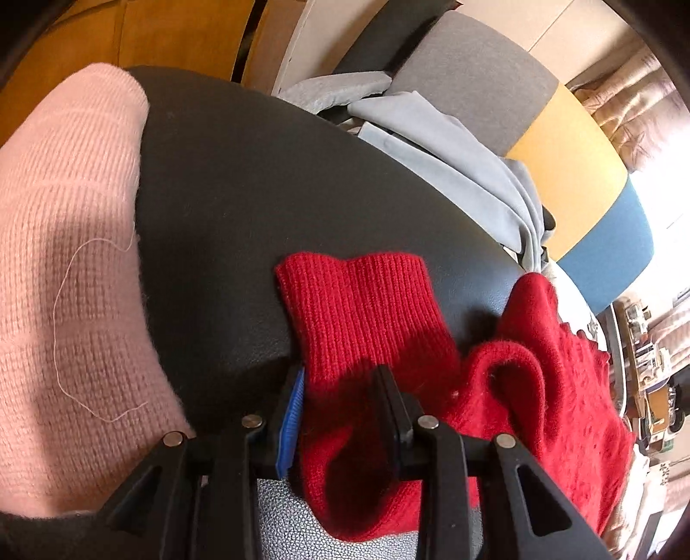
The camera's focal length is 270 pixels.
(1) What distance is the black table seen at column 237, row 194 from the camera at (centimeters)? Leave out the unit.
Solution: 15.8
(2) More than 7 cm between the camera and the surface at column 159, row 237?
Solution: Yes.
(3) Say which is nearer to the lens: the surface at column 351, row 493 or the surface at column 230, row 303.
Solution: surface at column 351, row 493
